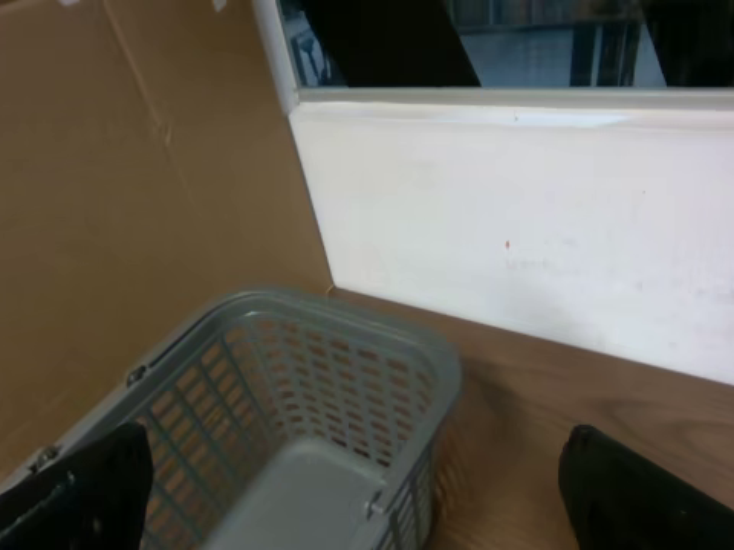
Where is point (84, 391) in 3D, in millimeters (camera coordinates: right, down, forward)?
(-335, 139, 575)

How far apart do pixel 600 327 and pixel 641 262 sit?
13.1cm

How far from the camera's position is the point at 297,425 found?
2.200ft

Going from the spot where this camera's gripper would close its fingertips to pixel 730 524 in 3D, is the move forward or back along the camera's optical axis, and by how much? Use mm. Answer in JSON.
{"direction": "back", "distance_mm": 36}

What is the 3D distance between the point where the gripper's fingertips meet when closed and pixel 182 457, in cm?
51.8

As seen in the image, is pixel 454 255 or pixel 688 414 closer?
pixel 688 414

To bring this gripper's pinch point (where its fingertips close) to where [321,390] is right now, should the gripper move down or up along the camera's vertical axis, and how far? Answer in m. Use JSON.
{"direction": "down", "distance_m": 0.107}

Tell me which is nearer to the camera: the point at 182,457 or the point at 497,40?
the point at 182,457

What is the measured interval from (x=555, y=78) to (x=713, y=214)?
0.781 feet

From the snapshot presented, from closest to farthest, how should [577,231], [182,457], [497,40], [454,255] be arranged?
[182,457] → [497,40] → [577,231] → [454,255]

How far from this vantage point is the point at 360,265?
93.4 cm

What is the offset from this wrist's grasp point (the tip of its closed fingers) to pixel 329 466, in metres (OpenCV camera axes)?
(-0.046, 0.218, 0.553)

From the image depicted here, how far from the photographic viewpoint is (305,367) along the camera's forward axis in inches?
23.41

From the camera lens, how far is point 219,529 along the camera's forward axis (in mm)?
600

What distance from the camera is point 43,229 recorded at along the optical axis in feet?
1.65

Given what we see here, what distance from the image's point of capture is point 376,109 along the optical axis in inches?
27.99

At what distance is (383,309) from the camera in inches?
36.78

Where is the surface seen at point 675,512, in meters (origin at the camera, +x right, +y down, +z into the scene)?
(0.039, 0.030, 0.063)

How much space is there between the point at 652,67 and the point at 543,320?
0.38m

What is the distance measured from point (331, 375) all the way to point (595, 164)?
40.0cm

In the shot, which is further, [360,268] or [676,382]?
[360,268]

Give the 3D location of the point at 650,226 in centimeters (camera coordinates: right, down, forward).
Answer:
(34.2, -5.8, 60.6)

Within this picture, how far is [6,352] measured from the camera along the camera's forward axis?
1.618 ft

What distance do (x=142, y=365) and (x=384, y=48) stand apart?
0.52 meters

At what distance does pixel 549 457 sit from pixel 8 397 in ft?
2.07

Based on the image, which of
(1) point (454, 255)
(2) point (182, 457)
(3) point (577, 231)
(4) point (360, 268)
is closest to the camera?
(2) point (182, 457)

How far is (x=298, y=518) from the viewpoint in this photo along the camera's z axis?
0.60 m
